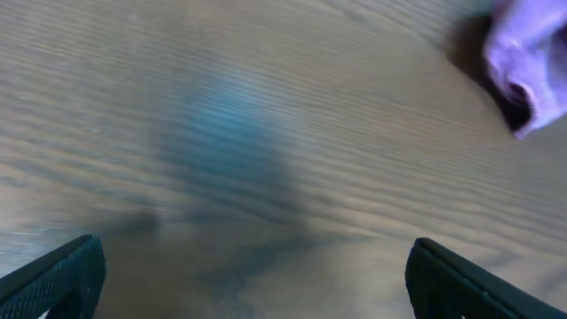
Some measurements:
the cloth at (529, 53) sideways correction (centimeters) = 22.5 to the right
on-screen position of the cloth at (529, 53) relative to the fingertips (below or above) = above
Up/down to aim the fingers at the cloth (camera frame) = up
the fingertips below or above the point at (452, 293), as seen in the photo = above
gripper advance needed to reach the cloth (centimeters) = 19.7
